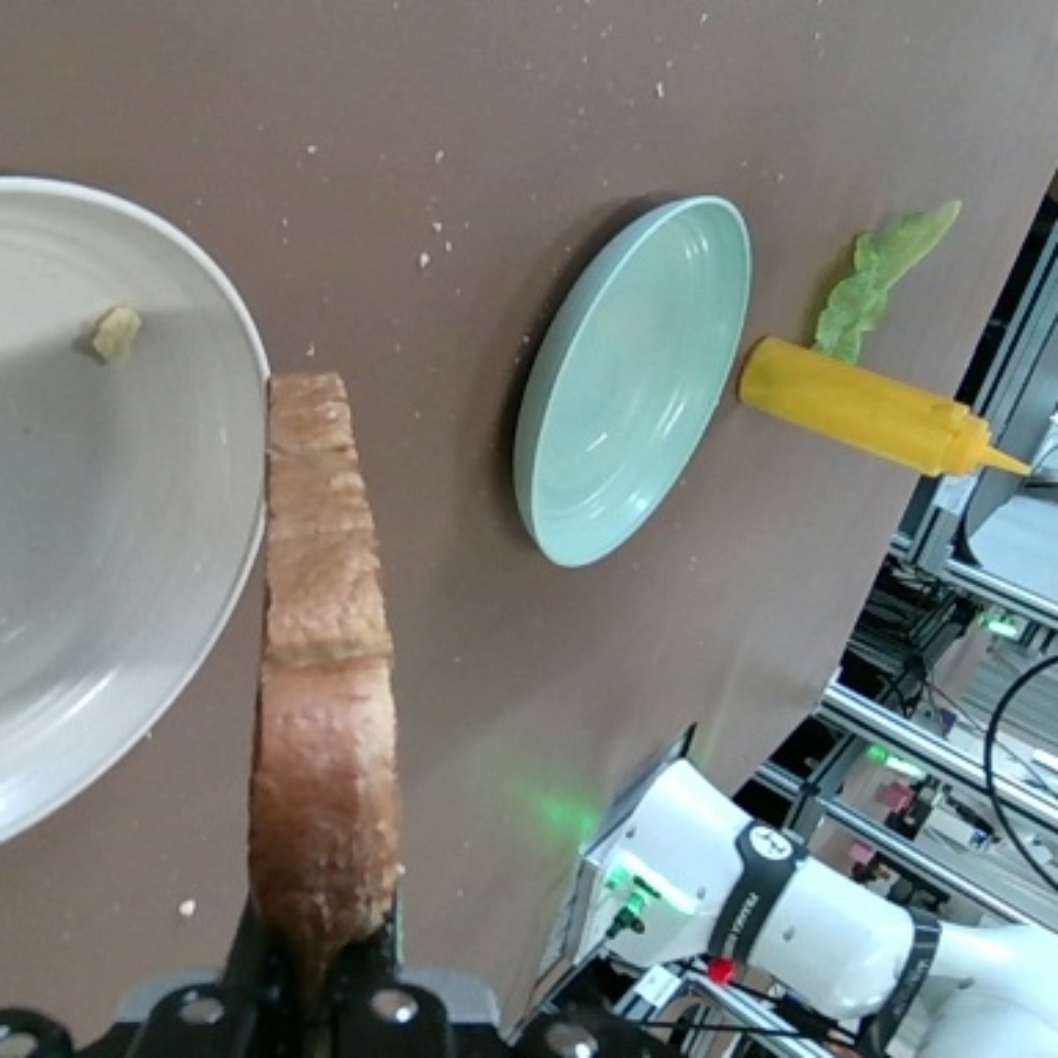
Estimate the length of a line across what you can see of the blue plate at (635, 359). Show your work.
Actual size: about 19.3 cm
Edges: (543, 547), (718, 197)
Size in the image = sqrt((718 - 543)^2 + (547 - 197)^2) = 391 px
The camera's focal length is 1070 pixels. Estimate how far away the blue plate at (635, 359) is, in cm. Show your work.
Distance from the camera = focal length * actual size / size in the image = 1070 * 19.3 / 391 = 52.8 cm
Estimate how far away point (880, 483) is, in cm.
123.9
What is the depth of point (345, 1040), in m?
0.111
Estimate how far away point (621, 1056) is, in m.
0.106
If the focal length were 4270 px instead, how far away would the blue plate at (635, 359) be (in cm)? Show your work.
Distance from the camera = focal length * actual size / size in the image = 4270 * 19.3 / 391 = 210.8 cm
